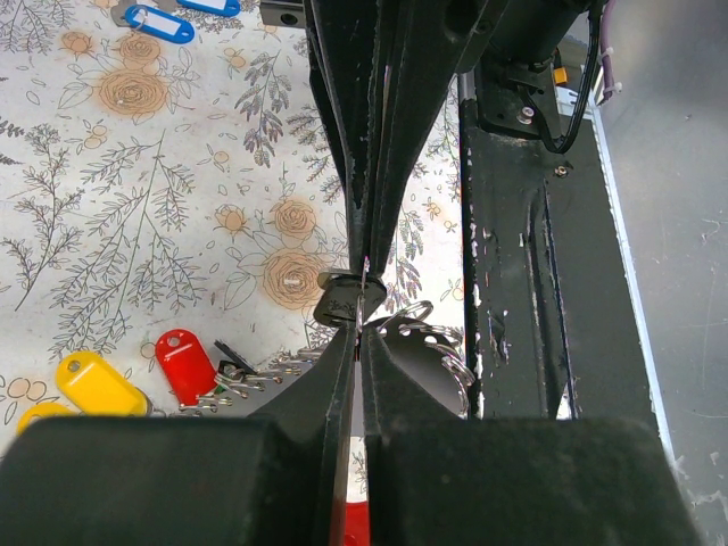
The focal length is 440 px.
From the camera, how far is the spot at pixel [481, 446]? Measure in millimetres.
33 millimetres
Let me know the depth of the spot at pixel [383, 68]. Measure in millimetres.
109 millimetres
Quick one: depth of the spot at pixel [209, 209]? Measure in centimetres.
26.9 centimetres
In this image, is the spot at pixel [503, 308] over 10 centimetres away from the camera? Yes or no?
yes
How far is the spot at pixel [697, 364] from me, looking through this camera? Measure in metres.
0.299 metres
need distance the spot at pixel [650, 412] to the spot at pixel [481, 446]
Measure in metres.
0.304 metres
